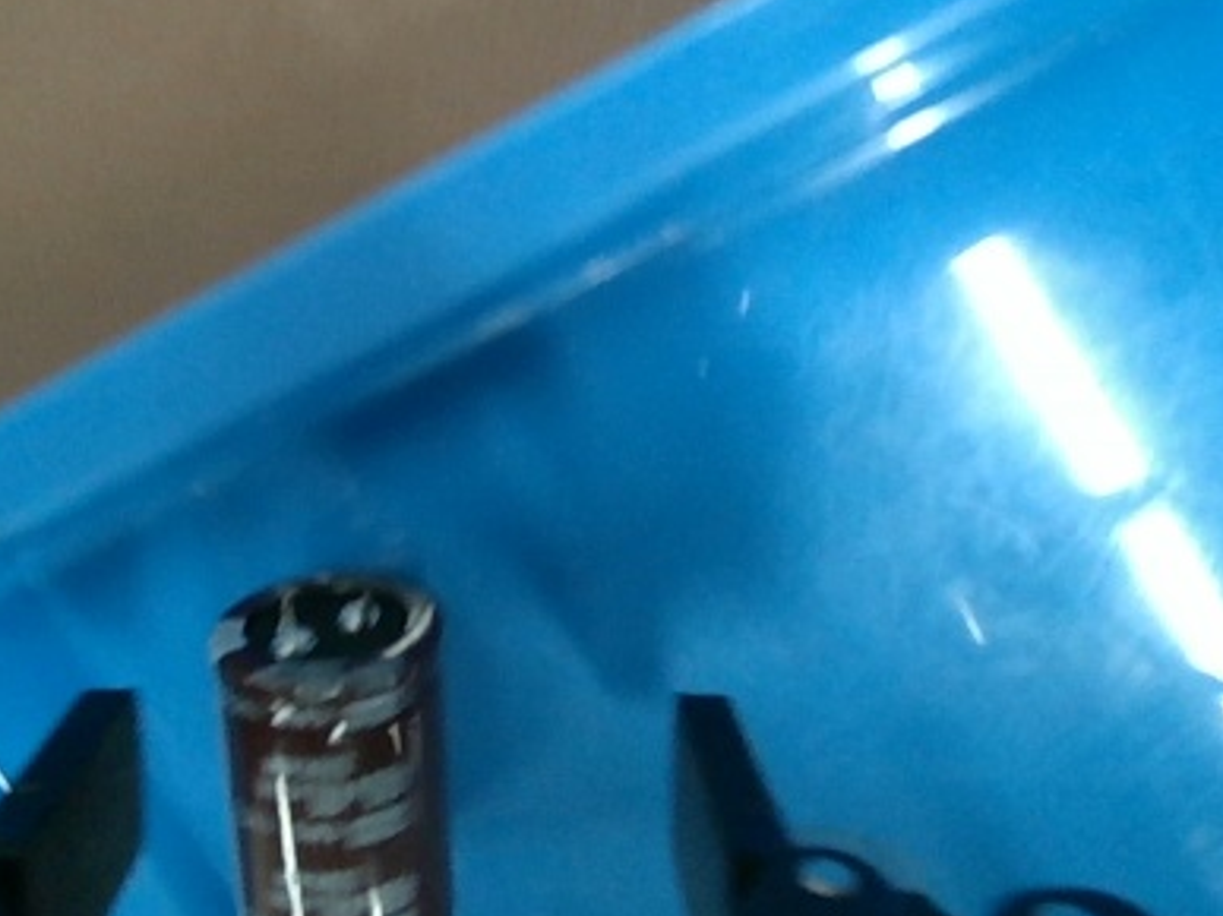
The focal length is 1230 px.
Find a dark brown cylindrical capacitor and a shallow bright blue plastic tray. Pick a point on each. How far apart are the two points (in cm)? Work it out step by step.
Dark brown cylindrical capacitor: at (336, 788), depth ≈ 13.5 cm
Shallow bright blue plastic tray: at (788, 184), depth ≈ 14.8 cm
Gap across the image ≈ 8.6 cm
Depth gap = 14.8 - 13.5 = 1.3 cm
Total distance = sqrt(gap across the image^2 + depth gap^2) = sqrt(8.6^2 + 1.3^2) = 8.7 cm
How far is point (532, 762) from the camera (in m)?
0.173
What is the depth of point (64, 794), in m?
0.130
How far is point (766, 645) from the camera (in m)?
0.164
